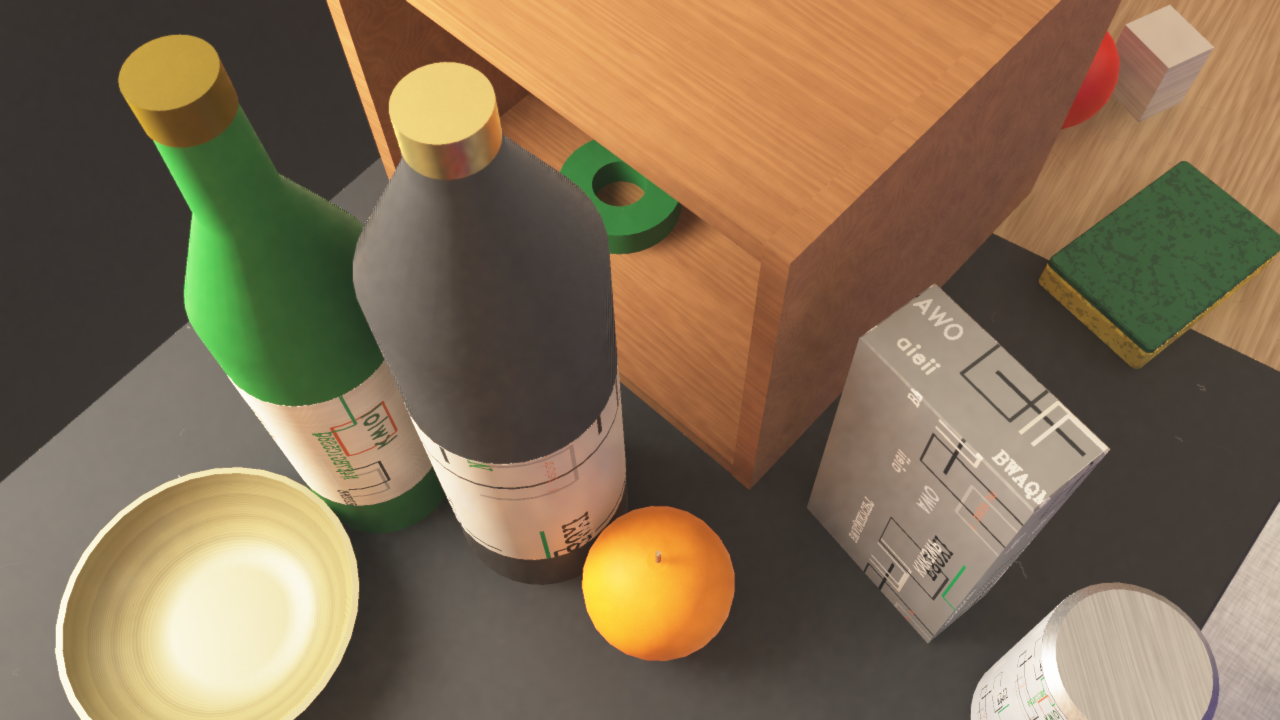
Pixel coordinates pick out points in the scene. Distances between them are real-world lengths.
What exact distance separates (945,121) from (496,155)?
0.199 meters

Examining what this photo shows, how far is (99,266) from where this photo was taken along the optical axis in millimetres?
856

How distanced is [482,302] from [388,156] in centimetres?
32.2

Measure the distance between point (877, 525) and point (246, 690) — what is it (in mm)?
311

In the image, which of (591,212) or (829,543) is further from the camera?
(829,543)

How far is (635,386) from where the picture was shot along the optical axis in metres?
0.614

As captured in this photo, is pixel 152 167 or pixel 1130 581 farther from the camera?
pixel 152 167

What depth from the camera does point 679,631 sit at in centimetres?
50.7

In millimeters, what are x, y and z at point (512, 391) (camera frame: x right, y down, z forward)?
(-43, 11, 385)

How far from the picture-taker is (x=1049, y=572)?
57.1 centimetres

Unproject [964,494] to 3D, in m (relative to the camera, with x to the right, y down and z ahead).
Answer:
(0.123, 0.051, 0.432)

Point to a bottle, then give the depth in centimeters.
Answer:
(280, 295), 40.7 centimeters

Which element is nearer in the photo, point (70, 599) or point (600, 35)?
point (600, 35)

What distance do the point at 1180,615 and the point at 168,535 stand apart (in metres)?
0.467

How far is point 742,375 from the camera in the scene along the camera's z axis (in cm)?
61.3

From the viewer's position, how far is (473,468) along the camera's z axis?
44.4cm

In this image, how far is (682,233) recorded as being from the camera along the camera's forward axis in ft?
2.157

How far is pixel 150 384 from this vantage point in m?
0.631
